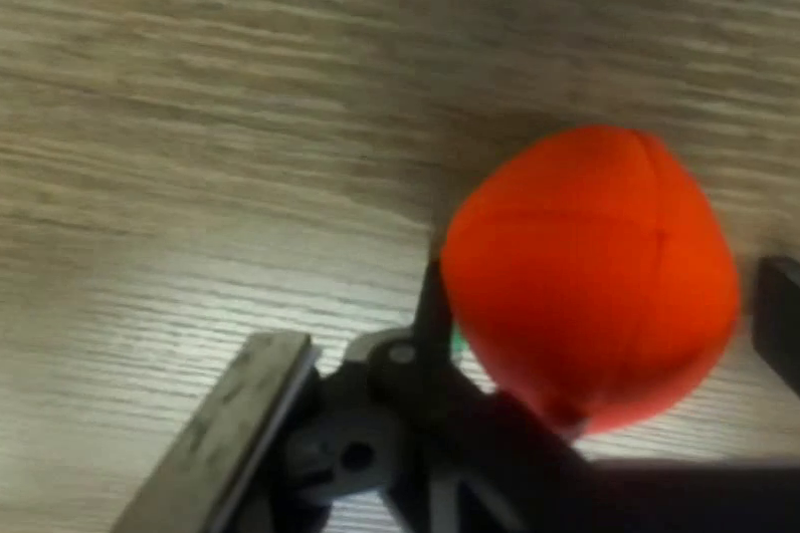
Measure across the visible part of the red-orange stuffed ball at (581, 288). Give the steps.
Actual size ≈ 4.9 cm
Edge pixels: (476, 354), (712, 208)
Size in the image = √((712 - 476)² + (354 - 208)²) = 278 px
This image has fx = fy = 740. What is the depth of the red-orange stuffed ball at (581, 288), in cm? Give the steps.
Depth = focal length × actual size / size in the image = 740 × 4.9 / 278 = 13.0 cm
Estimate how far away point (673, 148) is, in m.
0.15
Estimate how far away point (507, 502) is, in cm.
8.1
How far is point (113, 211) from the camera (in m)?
0.16
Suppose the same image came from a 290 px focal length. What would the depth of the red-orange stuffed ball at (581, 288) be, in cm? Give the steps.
Depth = focal length × actual size / size in the image = 290 × 4.9 / 278 = 5.1 cm
